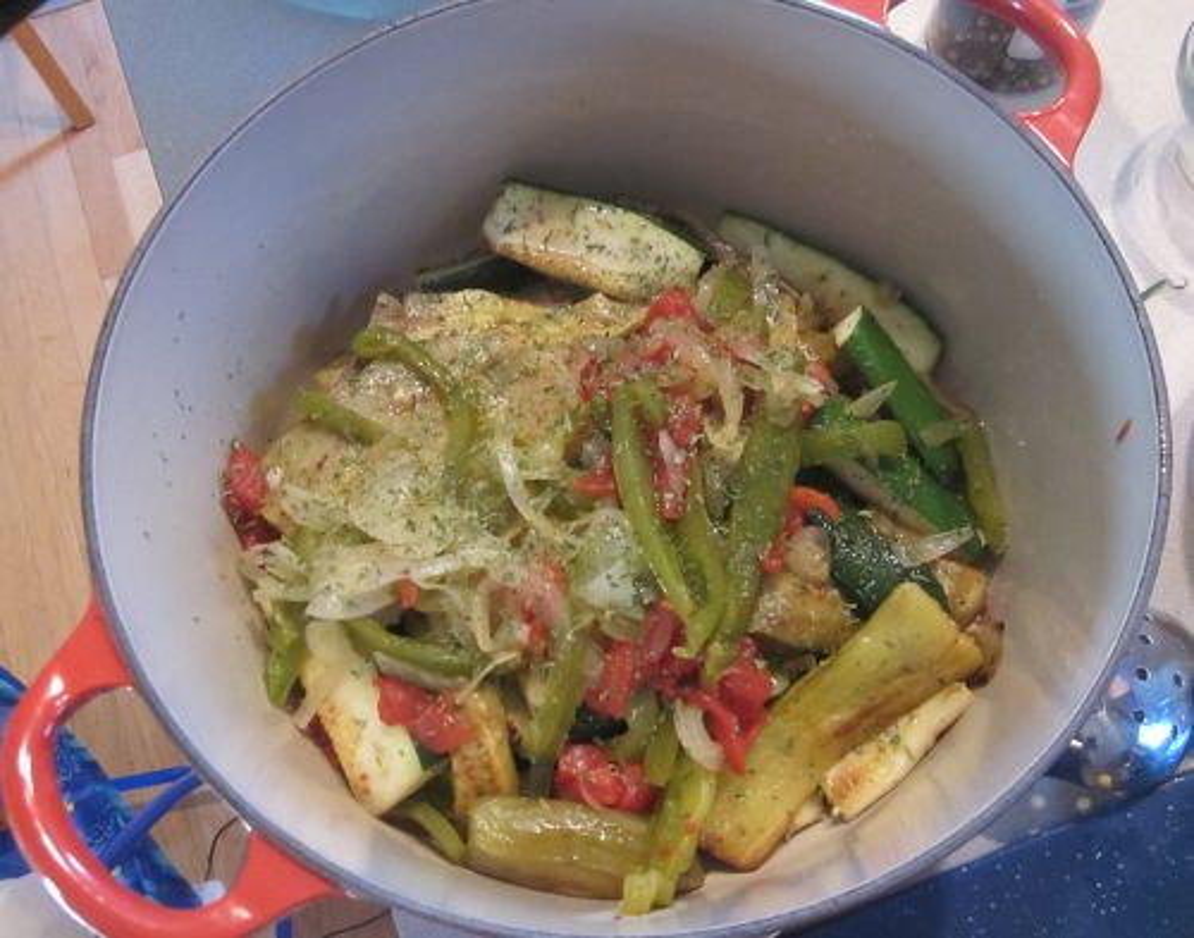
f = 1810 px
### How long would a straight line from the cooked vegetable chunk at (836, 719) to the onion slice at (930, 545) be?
6.4 cm.

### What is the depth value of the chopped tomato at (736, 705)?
48.8 cm.

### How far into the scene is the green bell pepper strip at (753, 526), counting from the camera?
49.6 cm.

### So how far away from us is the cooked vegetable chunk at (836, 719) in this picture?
48.6 cm.

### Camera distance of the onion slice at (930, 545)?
51.8 cm.

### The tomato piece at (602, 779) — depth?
48.9 cm.

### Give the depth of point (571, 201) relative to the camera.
55.2 cm.

